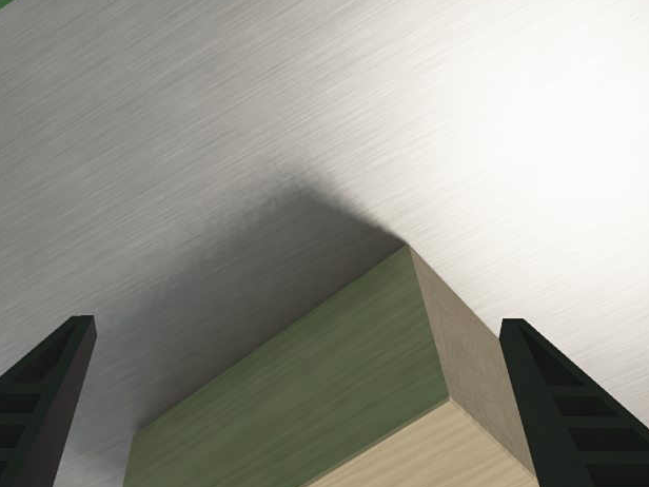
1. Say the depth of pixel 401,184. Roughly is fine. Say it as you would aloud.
Twenty-five centimetres
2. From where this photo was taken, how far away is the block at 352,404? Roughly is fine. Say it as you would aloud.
Twenty-three centimetres
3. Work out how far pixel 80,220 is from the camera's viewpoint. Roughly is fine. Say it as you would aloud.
Twenty-five centimetres
